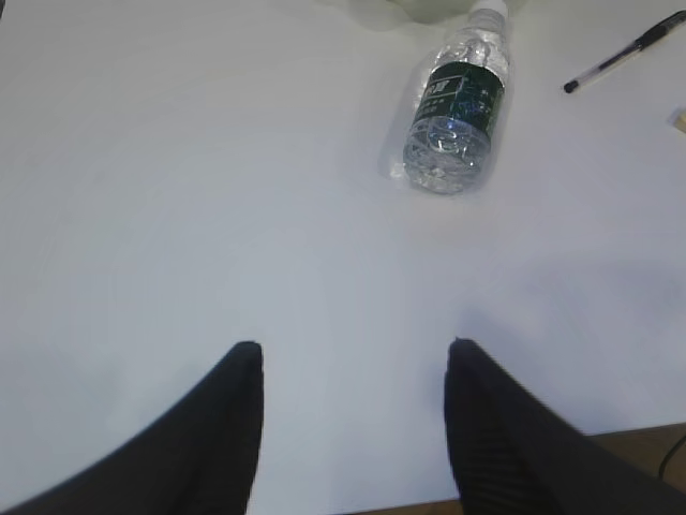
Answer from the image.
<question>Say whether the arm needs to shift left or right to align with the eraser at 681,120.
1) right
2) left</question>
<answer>1</answer>
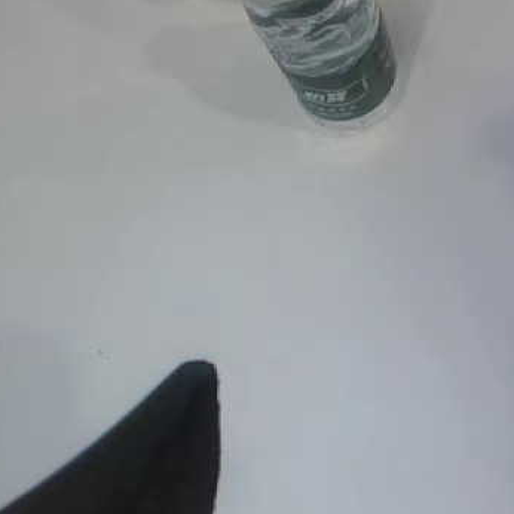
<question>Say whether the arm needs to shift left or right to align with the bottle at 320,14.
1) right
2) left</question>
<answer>2</answer>
